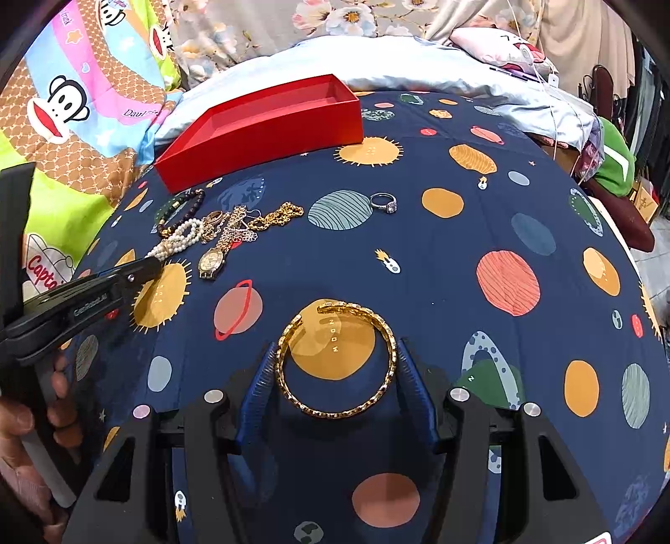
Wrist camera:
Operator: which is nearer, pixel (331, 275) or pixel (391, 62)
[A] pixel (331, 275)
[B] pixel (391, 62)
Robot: A
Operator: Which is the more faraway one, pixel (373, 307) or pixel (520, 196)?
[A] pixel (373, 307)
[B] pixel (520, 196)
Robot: B
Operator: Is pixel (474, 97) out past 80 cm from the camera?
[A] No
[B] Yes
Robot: A
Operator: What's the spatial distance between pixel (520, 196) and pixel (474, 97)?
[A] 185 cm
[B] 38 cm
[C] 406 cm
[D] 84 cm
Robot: B
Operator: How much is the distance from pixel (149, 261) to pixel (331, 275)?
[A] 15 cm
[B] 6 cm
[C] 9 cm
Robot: A
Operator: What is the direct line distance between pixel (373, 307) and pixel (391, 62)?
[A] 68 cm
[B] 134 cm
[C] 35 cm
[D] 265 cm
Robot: A
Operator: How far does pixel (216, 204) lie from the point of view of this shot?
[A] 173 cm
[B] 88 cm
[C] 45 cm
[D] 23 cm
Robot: D
